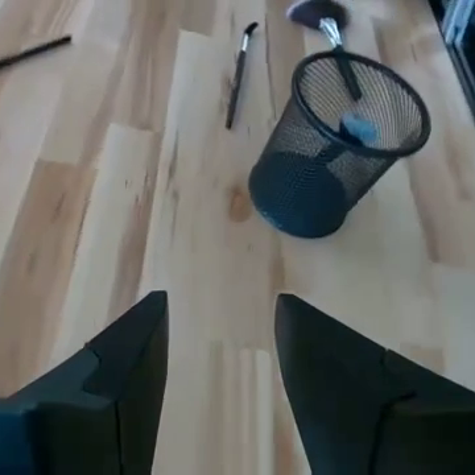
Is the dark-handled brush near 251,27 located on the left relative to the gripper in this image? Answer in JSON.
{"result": false}
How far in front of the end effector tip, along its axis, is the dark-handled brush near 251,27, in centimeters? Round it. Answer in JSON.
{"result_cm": 40}
